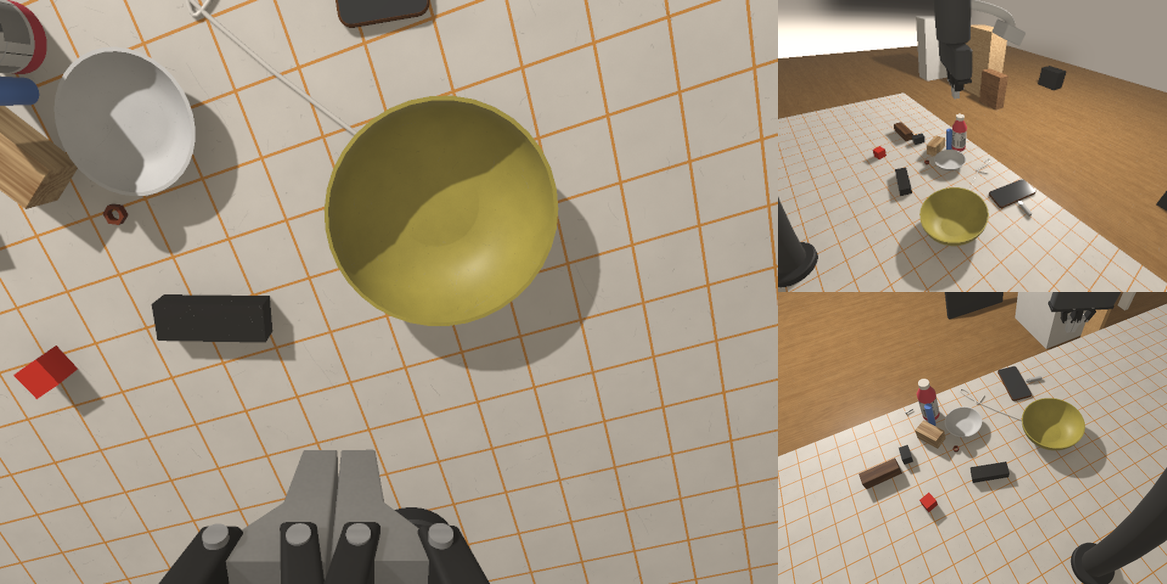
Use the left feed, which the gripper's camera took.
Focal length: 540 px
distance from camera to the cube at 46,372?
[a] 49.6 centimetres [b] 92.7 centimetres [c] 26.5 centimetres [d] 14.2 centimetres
a
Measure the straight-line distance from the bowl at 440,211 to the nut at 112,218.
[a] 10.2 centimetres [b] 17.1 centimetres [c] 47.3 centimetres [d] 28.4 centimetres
d
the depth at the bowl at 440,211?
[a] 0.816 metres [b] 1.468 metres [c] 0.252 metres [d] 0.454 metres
d
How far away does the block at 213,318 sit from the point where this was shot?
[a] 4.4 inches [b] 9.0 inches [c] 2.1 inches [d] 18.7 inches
d
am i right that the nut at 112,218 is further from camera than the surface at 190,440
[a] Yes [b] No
b
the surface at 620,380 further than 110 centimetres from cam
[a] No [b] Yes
a
